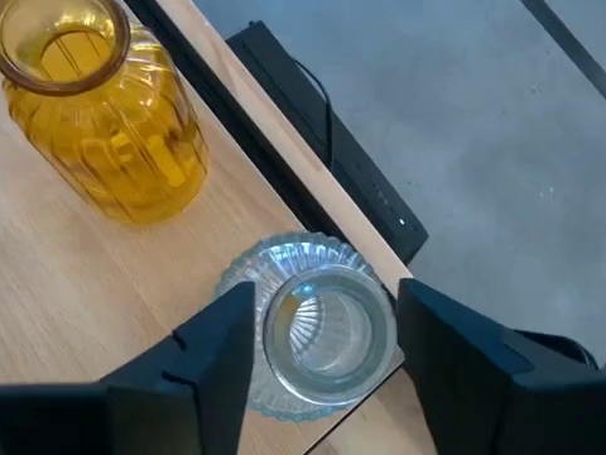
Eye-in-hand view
In the left-right direction, the yellow vase is displaced from the claw by 7 cm left.
For the fingertips to be even with the yellow vase, the arm must advance 3 cm.
To point straight at the yellow vase, the robot's hand shifts in its camera picture up.
